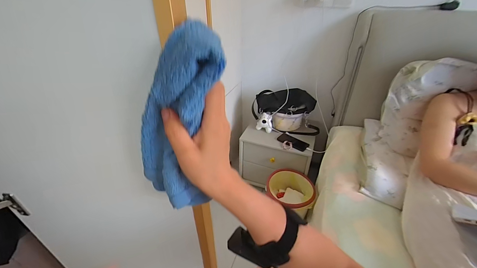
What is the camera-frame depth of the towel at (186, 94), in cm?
23.0
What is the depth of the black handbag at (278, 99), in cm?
126.6
